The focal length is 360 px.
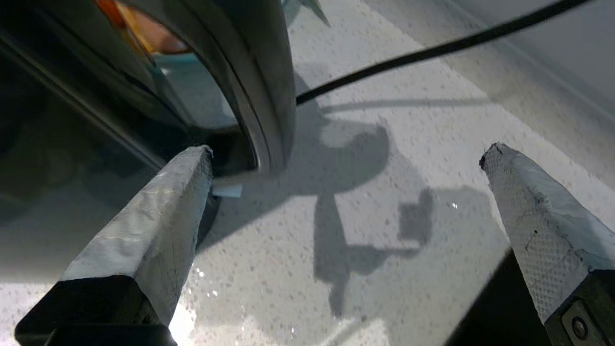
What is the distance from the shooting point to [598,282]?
73mm

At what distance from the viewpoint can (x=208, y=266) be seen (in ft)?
0.880

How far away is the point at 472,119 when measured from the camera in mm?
306

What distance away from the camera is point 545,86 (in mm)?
284

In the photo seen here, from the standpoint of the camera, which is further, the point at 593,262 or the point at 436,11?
the point at 436,11

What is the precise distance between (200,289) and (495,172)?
21.9 centimetres

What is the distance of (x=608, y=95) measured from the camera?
261mm

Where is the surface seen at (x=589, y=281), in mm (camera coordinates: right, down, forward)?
(62, 24, 76)

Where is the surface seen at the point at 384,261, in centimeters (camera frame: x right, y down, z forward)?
(5.9, 6.7, 27.0)

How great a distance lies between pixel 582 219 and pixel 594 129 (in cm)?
25.3

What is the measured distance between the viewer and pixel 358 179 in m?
0.290

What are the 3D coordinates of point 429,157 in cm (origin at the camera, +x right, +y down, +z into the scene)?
(10.2, -1.3, 29.5)

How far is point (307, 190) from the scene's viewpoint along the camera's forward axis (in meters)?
0.288

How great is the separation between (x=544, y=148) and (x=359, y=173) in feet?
0.536

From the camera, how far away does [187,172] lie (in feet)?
0.372

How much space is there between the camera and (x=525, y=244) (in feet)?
0.333

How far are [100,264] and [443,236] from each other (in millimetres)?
250

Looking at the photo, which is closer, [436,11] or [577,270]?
[577,270]

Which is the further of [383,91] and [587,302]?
[383,91]

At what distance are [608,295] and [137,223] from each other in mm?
108

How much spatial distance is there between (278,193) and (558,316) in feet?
0.723
